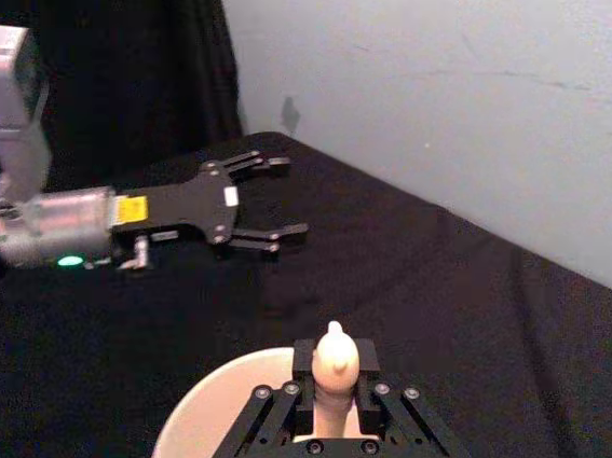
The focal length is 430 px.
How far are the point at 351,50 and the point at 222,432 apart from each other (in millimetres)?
493

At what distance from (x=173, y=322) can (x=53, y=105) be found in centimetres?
60.3

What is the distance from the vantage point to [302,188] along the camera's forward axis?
0.63 meters

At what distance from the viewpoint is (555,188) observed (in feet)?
1.32

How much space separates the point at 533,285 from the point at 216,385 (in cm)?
30.5

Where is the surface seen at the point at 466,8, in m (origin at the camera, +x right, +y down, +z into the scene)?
(0.158, -0.217, 0.406)

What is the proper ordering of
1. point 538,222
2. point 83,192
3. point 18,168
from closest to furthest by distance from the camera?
point 18,168 < point 83,192 < point 538,222

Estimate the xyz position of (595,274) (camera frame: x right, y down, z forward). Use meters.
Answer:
(0.280, 0.044, 0.403)

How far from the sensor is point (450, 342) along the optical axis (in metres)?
0.36

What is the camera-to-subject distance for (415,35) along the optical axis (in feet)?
1.55

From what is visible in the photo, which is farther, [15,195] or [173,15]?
[173,15]

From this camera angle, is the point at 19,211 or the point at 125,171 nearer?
the point at 19,211

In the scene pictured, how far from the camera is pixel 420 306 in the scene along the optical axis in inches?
15.58

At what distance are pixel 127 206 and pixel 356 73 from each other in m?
0.38

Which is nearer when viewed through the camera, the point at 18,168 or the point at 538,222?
the point at 18,168

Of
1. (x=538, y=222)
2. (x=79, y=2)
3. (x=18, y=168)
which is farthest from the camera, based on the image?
(x=79, y=2)

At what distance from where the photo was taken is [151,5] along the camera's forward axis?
31.80 inches

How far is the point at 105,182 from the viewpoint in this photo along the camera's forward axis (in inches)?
29.55

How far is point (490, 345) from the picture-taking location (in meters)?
0.35

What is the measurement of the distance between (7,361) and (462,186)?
503 mm

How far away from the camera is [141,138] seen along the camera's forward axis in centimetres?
90.1

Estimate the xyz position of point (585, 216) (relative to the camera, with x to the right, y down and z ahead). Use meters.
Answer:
(0.261, -0.012, 0.389)

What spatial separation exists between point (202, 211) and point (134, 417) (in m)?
0.17
